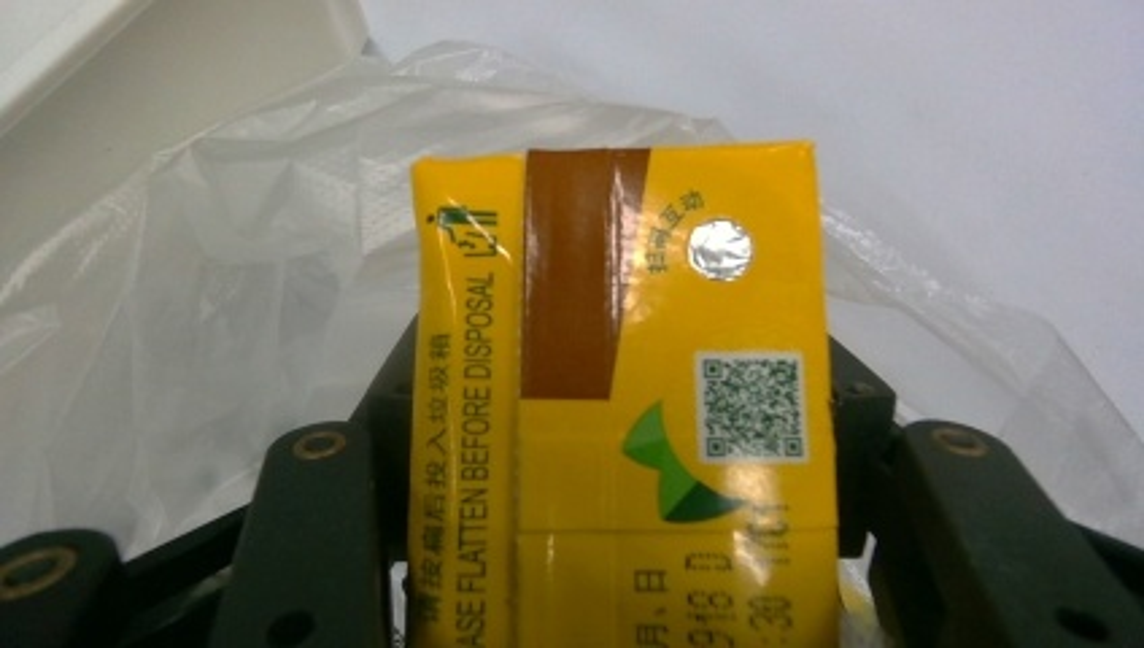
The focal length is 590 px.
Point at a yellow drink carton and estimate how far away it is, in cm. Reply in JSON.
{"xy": [621, 406], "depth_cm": 6.5}
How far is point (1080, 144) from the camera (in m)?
0.165
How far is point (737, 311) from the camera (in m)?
0.065
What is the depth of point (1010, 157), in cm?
16.6
